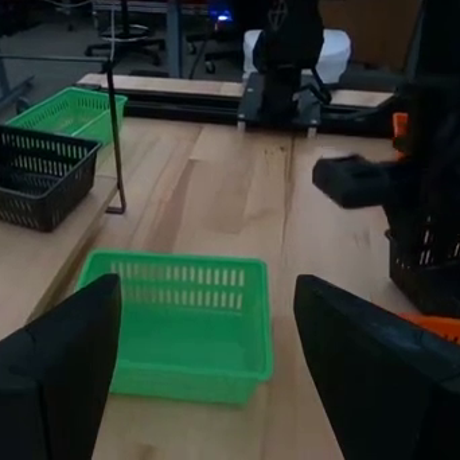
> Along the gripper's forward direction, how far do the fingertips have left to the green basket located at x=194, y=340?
~0.22 m
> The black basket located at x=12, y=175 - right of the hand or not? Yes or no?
no
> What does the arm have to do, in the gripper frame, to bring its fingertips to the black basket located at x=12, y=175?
left by 0.20 m, down by 0.07 m, forward by 0.39 m
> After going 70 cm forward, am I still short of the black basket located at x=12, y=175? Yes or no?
no
